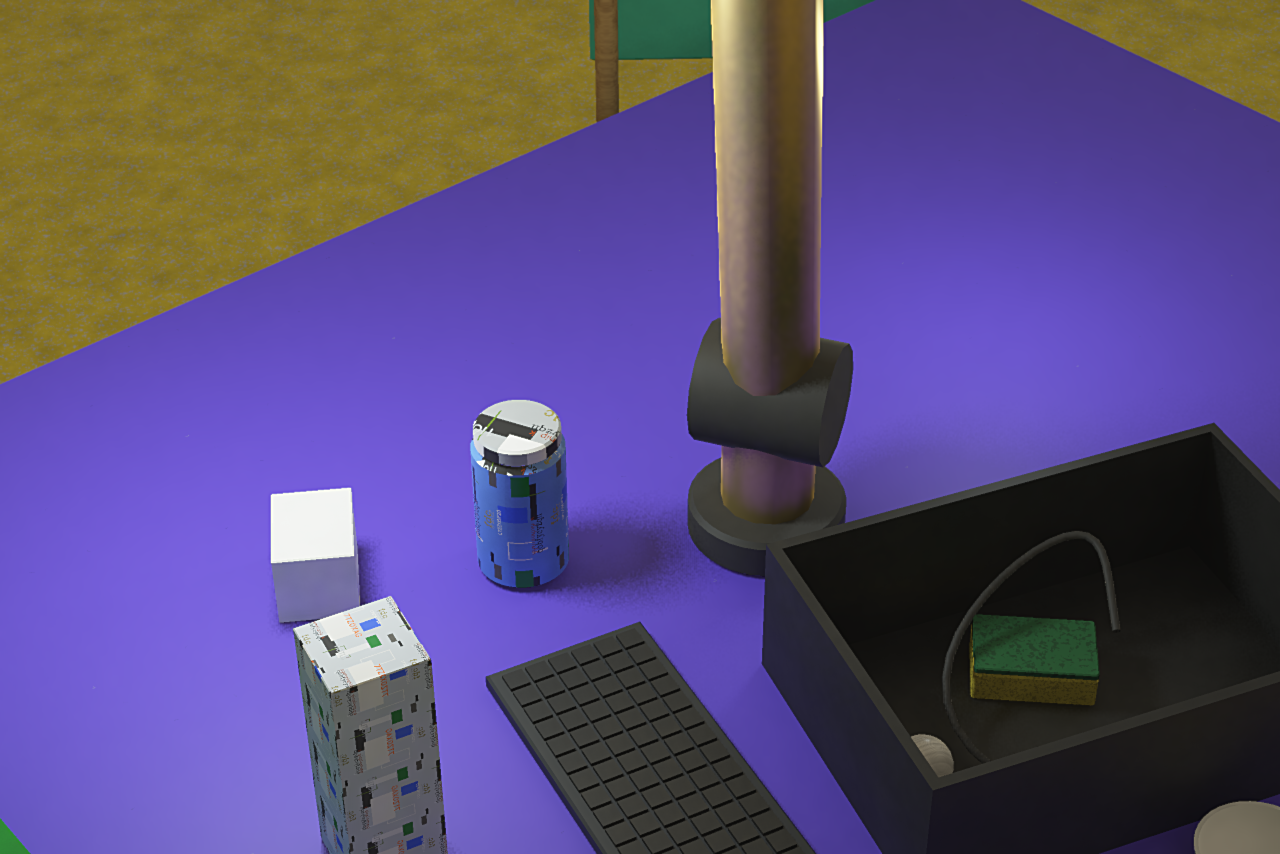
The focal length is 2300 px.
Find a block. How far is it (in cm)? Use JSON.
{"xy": [314, 554], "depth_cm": 174.8}
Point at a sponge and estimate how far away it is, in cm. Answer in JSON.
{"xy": [1033, 659], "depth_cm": 169.4}
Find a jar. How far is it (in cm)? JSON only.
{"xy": [520, 493], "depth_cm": 174.4}
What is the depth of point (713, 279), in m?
2.148
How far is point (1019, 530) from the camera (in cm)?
175.2
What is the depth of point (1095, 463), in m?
1.740
